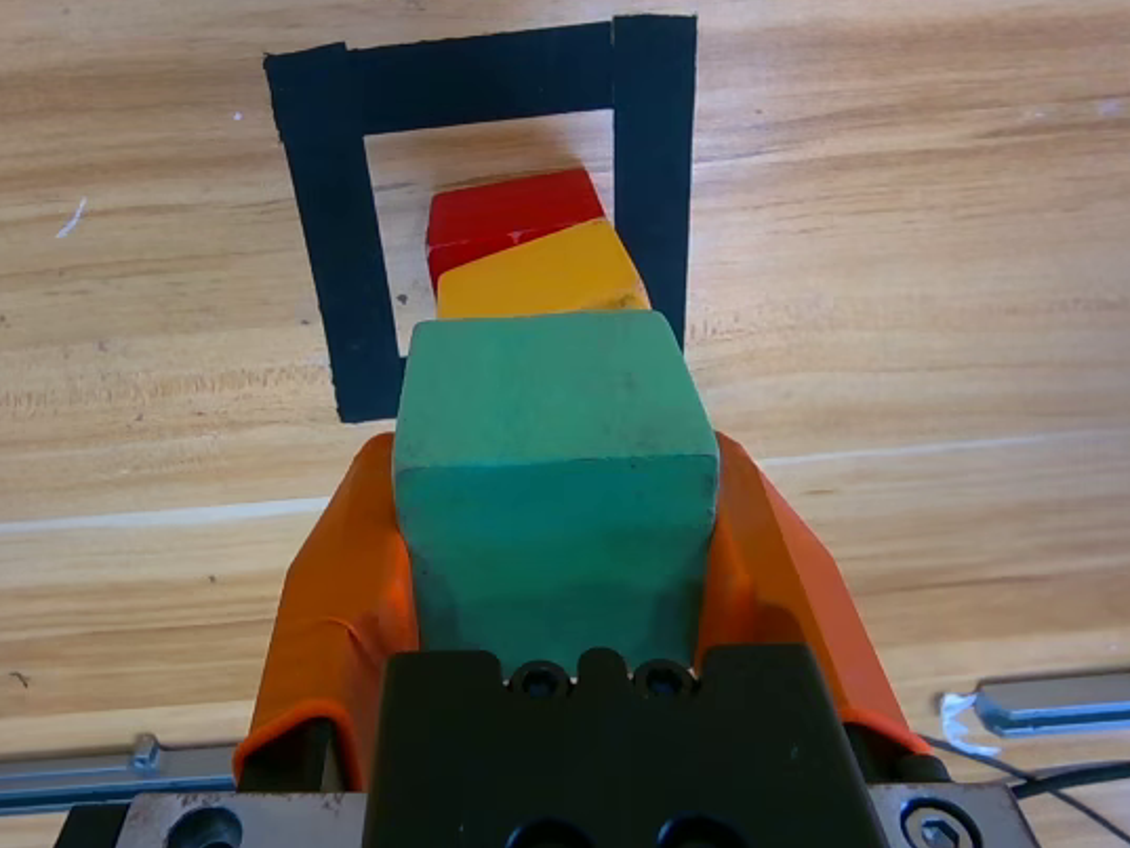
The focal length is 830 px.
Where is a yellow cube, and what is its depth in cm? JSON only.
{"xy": [577, 268], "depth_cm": 15.8}
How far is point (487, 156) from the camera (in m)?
0.208
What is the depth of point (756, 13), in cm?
19.3
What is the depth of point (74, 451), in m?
0.251
